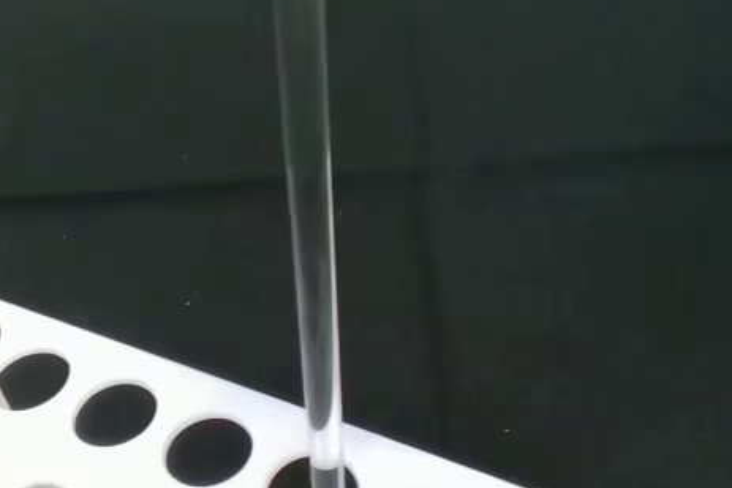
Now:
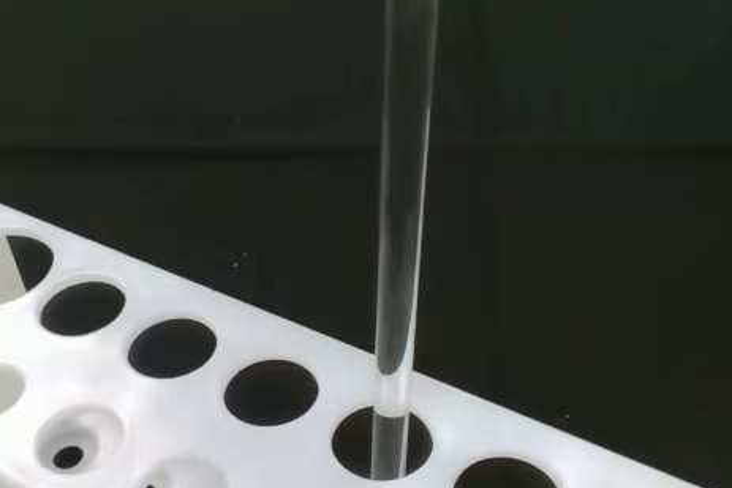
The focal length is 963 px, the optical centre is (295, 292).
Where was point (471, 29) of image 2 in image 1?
[406, 45]
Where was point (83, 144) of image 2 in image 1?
[36, 191]
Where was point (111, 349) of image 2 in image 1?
[58, 420]
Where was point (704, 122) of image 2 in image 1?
[630, 124]
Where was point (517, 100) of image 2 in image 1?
[452, 115]
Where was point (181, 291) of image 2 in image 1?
[121, 357]
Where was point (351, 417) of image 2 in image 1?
[286, 469]
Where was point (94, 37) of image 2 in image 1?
[40, 80]
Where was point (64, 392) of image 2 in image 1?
[16, 467]
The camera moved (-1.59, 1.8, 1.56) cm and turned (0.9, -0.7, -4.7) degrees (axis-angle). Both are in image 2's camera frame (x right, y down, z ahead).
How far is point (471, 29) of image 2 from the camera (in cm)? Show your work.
Same point in image 1: (406, 45)
Lens distortion: small
Corrected for the turn = (406, 45) rotated by (-0.9, 0.7, 4.7) degrees = (437, 71)
Parallax in y = 71 - 29 = 42 px
Pixels from centre = 71 - 292 = -221 px
Depth = (focal length * move down - pixels from centre * move ahead) / parallax = (963 * 1.8 - (-221) * 1.56) / 42 = (1733.4 - (-344.76)) / 42 = 2078.16 / 42 = 49.5 cm
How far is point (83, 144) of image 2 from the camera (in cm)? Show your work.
Same point in image 1: (36, 191)
Lens distortion: small
Corrected for the turn = (36, 191) rotated by (-0.9, 0.7, 4.7) degrees = (57, 186)
Parallax in y = 186 - 144 = 42 px
Pixels from centre = 186 - 292 = -106 px
Depth = (focal length * move down - pixels from centre * move ahead) / parallax = (963 * 1.8 - (-106) * 1.56) / 42 = (1733.4 - (-165.36)) / 42 = 1898.76 / 42 = 45.2 cm
